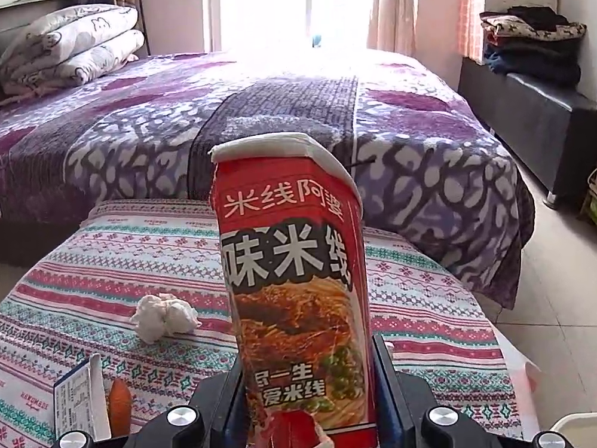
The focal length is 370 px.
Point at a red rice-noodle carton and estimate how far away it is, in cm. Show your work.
Position in the image: (286, 204)
Edges: (234, 332), (368, 318)
Apparent size = sqrt((368 - 234)^2 + (332 - 318)^2) = 135 px
Physical size: about 3.4 cm
Distance = focal length * physical size / apparent size = 370 * 3.4 / 135 = 9.3 cm
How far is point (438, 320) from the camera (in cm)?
36.5
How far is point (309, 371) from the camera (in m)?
0.084
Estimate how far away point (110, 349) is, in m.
0.317
